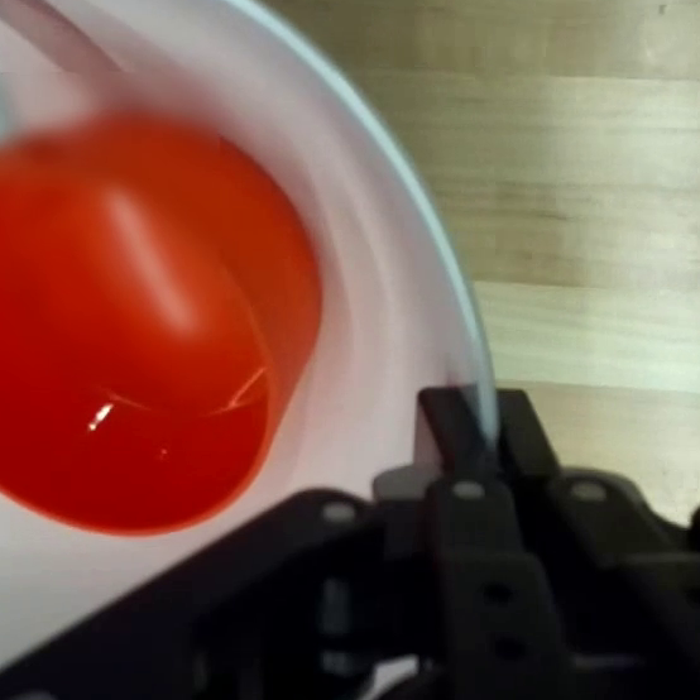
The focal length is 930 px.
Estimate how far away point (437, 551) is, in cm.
10.7
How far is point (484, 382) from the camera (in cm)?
15.5
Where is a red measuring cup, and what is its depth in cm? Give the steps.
Pixel: (97, 335)
Edges: (12, 498), (185, 120)
Size in pixels = √((185 − 12)² + (498 − 120)²) = 416 px
True size ≈ 10.0 cm
Depth = focal length × true size / size in pixels = 930 × 10.0 / 416 = 22.4 cm
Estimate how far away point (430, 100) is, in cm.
23.5
